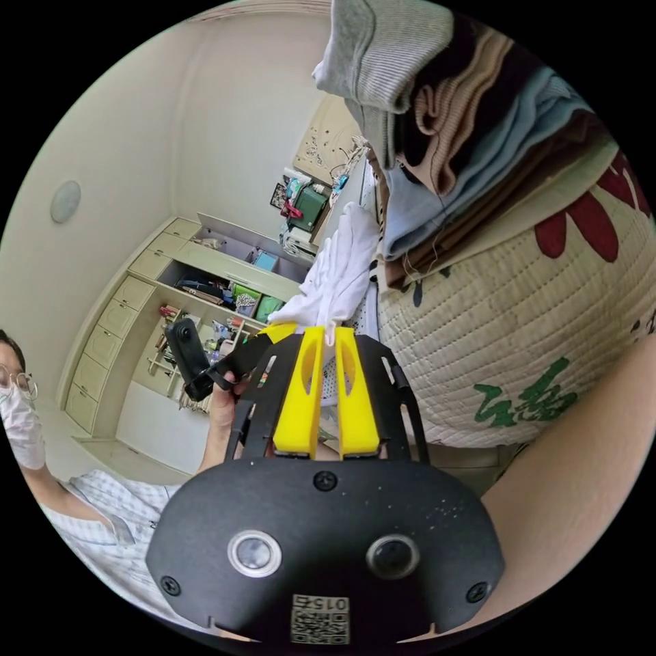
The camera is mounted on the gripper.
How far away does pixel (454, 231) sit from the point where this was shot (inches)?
4.1 in.
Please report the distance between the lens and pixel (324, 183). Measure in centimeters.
That's 189.8 cm.
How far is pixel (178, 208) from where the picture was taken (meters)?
Somewhere near 2.354 m.
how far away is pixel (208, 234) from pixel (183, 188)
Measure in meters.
Straight line: 0.938 m.
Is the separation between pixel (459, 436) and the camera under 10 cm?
No.
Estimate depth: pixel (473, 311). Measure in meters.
It's about 0.115 m away.
